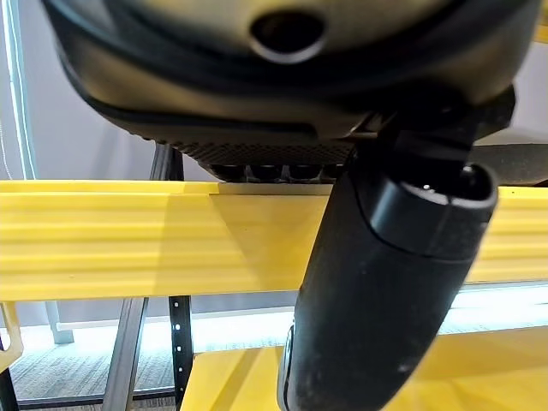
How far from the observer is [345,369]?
3.11 inches

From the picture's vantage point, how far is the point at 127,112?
55 millimetres

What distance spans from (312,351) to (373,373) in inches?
0.75

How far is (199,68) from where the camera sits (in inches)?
1.84

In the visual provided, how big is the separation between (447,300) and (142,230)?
11.4 cm

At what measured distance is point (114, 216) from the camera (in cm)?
10.8

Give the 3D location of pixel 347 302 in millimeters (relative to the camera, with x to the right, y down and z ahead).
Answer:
(18, 24, 72)

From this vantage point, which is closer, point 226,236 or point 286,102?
point 286,102

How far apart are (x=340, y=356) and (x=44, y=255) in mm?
125

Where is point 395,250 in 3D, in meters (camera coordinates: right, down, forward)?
(0.027, 0.008, 0.063)

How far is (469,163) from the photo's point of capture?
0.07 metres

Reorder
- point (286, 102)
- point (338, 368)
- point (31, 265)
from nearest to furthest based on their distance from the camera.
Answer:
point (286, 102) < point (338, 368) < point (31, 265)

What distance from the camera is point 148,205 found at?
0.11m

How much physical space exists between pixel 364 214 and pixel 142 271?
0.10 meters

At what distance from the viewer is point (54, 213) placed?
10.4cm

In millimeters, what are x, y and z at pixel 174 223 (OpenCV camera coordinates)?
(-48, 2, 112)

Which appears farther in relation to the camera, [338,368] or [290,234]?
[290,234]

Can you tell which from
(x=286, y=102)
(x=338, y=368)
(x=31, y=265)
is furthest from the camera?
(x=31, y=265)

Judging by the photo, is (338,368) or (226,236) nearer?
(338,368)

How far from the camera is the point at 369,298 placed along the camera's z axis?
69 millimetres

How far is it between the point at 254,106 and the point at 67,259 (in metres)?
0.11

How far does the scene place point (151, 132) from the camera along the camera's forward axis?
2.33 inches
